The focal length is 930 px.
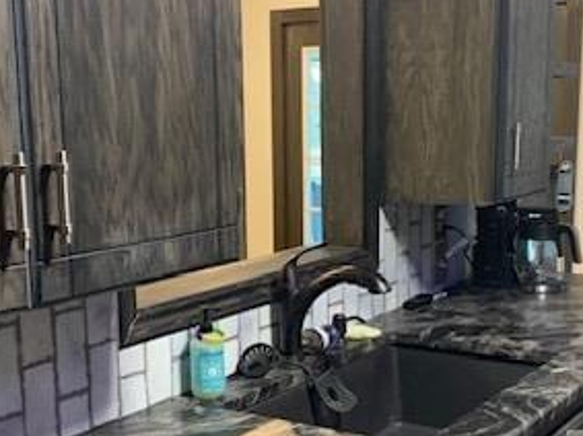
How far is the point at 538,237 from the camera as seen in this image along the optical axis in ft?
10.0

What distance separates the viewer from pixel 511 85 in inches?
98.7

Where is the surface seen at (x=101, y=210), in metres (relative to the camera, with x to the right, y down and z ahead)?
(-0.26, -0.01, 1.28)

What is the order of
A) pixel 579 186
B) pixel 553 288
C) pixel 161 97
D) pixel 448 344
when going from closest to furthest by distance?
pixel 161 97 < pixel 448 344 < pixel 553 288 < pixel 579 186

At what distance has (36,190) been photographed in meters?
1.18

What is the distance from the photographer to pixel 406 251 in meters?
2.88

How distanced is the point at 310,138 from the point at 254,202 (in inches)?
20.4

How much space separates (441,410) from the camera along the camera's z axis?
7.74 feet

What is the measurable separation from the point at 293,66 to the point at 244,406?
3.55 m

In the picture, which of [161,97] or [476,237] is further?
[476,237]

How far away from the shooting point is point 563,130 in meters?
4.69

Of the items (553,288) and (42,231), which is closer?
(42,231)

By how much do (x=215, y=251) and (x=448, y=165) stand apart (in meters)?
1.20

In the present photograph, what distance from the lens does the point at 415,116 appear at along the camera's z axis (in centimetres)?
257

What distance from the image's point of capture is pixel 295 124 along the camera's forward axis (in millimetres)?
5144

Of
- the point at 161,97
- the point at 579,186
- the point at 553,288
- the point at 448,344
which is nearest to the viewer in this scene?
the point at 161,97

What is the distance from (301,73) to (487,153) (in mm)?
2847

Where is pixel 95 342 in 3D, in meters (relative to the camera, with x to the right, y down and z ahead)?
(-0.37, 0.23, 1.73)

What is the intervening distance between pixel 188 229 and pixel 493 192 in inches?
50.1

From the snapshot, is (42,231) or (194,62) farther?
(194,62)

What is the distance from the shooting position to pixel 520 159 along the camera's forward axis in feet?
8.54

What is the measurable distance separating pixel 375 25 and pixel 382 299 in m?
0.78

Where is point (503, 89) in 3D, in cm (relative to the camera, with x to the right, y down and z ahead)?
(56, -34, 247)
